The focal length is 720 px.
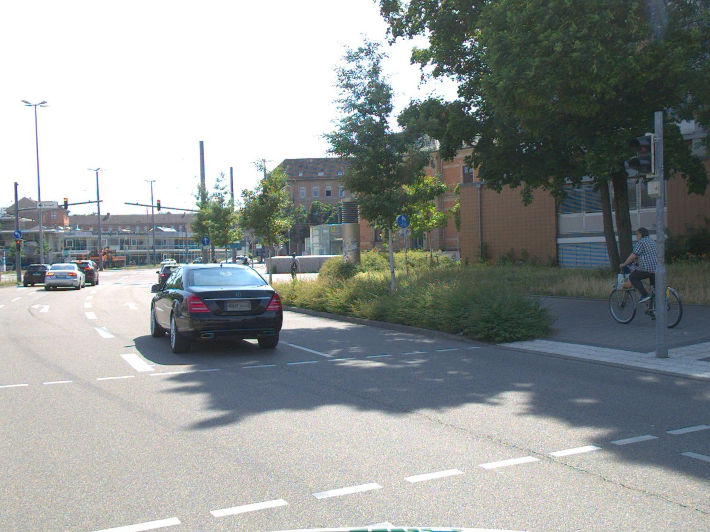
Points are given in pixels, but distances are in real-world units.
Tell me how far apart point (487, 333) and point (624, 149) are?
6811 millimetres

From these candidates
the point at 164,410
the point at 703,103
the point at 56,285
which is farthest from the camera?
the point at 56,285

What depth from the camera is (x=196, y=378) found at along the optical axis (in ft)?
31.5

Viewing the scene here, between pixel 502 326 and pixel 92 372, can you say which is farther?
pixel 502 326

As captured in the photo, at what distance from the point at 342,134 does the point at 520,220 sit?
22960 millimetres

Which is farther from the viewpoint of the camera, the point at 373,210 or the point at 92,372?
the point at 373,210

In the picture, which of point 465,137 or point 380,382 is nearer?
point 380,382

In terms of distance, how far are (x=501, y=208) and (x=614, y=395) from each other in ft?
104

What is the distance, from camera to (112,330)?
1696 centimetres

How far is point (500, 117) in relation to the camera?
21.2 meters

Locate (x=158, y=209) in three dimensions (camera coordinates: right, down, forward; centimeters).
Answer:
(-1577, -429, 5772)

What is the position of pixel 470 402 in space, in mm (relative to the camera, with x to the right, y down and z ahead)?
(1256, 1414, 7782)

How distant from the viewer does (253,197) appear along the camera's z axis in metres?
28.7

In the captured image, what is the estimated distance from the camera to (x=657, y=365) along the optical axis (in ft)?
32.7

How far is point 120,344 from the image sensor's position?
14039 millimetres

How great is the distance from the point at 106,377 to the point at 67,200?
49.6 metres

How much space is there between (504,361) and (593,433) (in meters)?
4.54

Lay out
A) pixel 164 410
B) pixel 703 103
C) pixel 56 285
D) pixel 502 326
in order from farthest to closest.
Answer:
pixel 56 285, pixel 703 103, pixel 502 326, pixel 164 410

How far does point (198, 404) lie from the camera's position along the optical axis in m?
7.91

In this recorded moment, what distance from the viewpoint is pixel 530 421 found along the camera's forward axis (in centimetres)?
673

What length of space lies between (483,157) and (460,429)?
18.1 meters

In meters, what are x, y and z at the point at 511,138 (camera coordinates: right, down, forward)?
(5.33, -4.15, 24.24)

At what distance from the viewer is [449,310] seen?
571 inches
